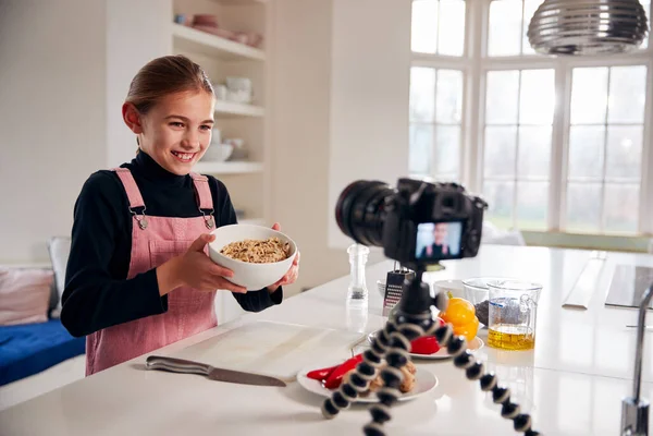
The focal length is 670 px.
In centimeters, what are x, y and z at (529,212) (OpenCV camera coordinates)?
(168, -5, 552)

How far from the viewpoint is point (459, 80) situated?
220 inches

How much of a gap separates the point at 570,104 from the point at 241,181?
2.69 meters

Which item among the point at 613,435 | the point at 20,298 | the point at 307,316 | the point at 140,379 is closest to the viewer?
the point at 613,435

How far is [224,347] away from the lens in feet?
4.08

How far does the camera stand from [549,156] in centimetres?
544

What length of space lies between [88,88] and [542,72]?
3.64m

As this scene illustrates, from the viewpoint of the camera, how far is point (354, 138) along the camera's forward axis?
488cm

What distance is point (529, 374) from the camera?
1.16 m

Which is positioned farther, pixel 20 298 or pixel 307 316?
pixel 20 298

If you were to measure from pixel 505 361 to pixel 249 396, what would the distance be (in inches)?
19.7

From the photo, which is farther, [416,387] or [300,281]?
[300,281]

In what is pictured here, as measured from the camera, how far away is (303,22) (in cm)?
481

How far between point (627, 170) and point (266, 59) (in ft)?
9.60

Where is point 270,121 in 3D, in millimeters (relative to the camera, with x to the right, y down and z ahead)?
(-414, -711, 4930)

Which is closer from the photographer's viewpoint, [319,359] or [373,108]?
[319,359]

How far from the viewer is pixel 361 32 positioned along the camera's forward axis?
190 inches

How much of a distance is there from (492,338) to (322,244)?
140 inches

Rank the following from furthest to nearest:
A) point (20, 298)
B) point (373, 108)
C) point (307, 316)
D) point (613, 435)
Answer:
1. point (373, 108)
2. point (20, 298)
3. point (307, 316)
4. point (613, 435)

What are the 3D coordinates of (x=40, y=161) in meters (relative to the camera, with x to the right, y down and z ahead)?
(-1.41, -0.28, 3.31)

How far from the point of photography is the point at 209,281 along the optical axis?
3.95 feet

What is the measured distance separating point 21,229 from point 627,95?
14.5 ft

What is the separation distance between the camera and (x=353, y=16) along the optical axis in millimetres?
4785
